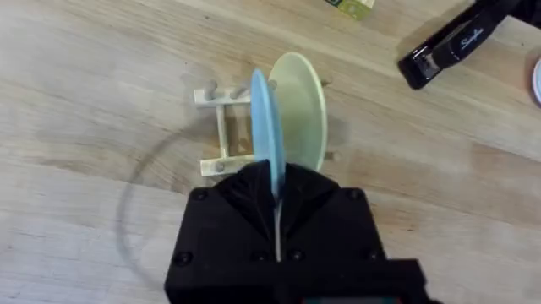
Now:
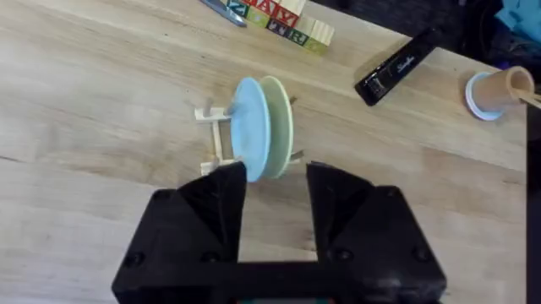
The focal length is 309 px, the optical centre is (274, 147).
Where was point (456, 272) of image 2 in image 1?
[495, 290]
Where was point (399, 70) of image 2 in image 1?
[463, 47]
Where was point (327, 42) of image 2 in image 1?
[370, 3]
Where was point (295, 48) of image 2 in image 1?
[326, 9]
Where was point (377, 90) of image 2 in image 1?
[426, 70]
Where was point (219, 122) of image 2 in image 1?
[224, 106]
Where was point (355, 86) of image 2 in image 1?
[398, 63]
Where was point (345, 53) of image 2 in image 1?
[389, 19]
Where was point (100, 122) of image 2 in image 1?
[71, 103]
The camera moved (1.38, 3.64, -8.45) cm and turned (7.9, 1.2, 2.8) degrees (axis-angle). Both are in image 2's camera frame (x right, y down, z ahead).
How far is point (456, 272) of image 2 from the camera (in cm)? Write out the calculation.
Same point in image 1: (495, 290)
Lens distortion: small
Without the rotation = (495, 290) rotated by (-7.9, -1.2, -2.8) degrees = (510, 331)
Disparity in y = 331 - 272 = 59 px
Pixels from centre = 331 - 147 = 184 px
Depth = (focal length * move down - pixels from centre * move ahead) / disparity = (309 * 3.64 - 184 * (-8.45)) / 59 = (1124.76 - (-1554.8)) / 59 = 2679.56 / 59 = 45.4 cm
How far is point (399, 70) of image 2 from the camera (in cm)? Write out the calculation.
Same point in image 1: (463, 47)
Lens distortion: small
Without the rotation = (463, 47) rotated by (-7.9, -1.2, -2.8) degrees = (444, 85)
Disparity in x = 444 - 399 = 45 px
Pixels from centre = 444 - 274 = 170 px
Depth = (focal length * move right - pixels from centre * move ahead) / disparity = (309 * 1.38 - 170 * (-8.45)) / 45 = (426.42 - (-1436.5)) / 45 = 1862.92 / 45 = 41.4 cm
